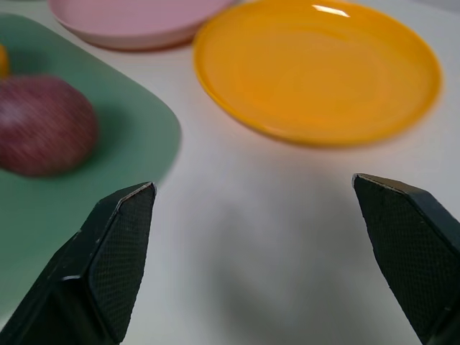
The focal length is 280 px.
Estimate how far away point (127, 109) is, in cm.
22.7
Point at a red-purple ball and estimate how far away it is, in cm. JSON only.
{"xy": [43, 125], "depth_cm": 14.7}
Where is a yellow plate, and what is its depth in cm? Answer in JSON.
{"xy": [316, 65], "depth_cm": 26.4}
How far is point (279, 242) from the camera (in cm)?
16.2
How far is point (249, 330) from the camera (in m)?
0.136
